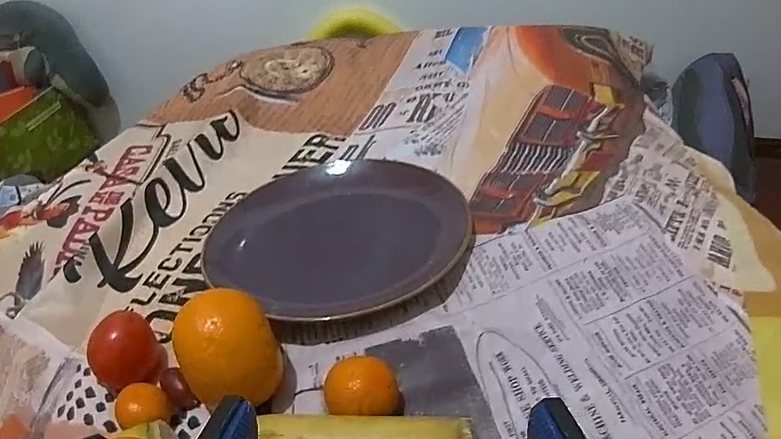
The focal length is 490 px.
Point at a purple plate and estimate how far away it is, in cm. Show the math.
Pixel: (344, 237)
Edges: (206, 280), (466, 203)
Span in the image = √((466 - 206)² + (280 - 203)²) = 271 px
Real span ≈ 19.1 cm
Distance = focal length · real span / span in the image = 490 · 19.1 / 271 = 34.5 cm
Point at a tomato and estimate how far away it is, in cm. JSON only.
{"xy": [123, 353], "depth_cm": 26.5}
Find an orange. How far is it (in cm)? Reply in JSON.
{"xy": [224, 342], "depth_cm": 22.9}
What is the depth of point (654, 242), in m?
0.30
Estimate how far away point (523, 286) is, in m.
0.30
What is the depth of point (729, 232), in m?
0.30
